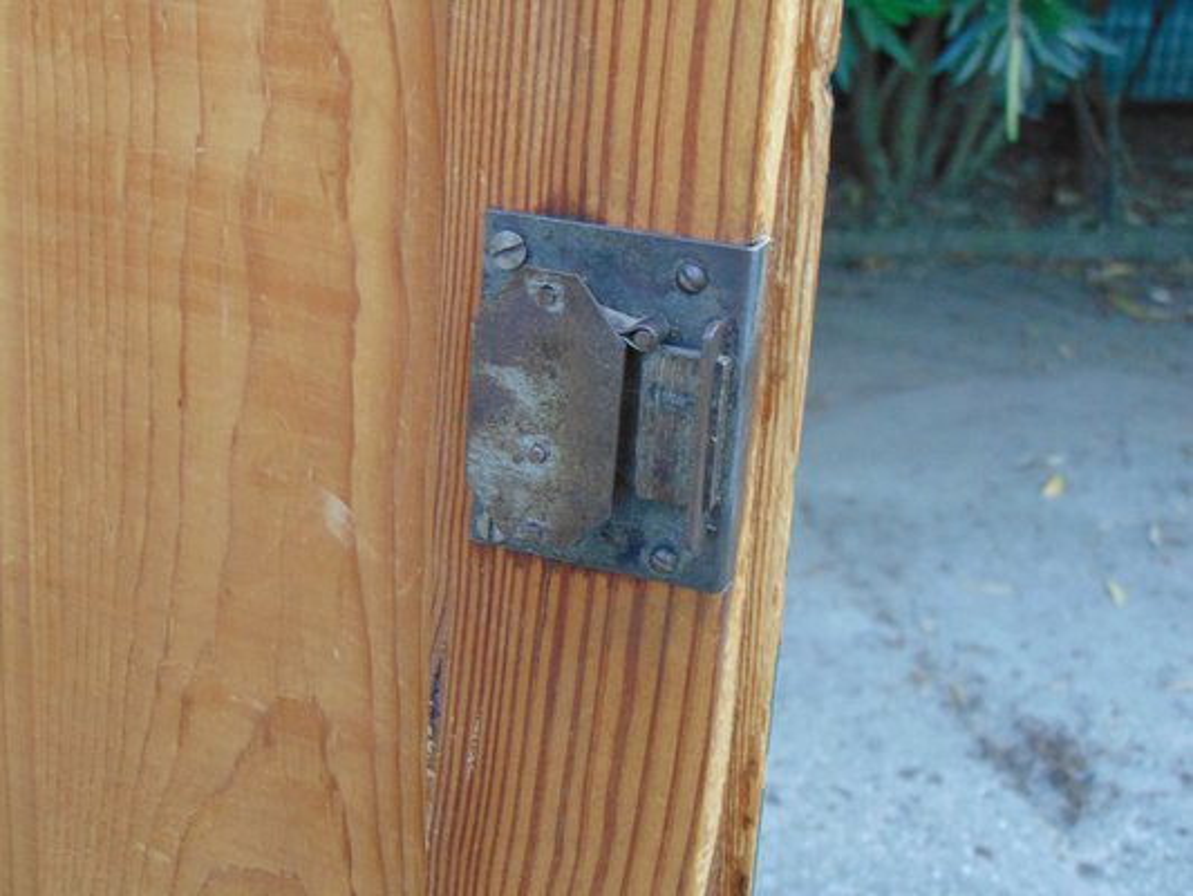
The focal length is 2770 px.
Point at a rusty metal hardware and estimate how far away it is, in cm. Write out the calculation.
Position in the image: (612, 395)
Endpoints: (594, 225), (630, 574)
Apparent span = sqrt((630 - 594)**2 + (574 - 225)**2) = 351 px
True span ~ 10.0 cm
Depth = focal length * true span / apparent span = 2770 * 10.0 / 351 = 78.9 cm
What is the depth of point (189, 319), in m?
0.896
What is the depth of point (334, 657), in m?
0.903
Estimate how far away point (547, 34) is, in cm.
78.7
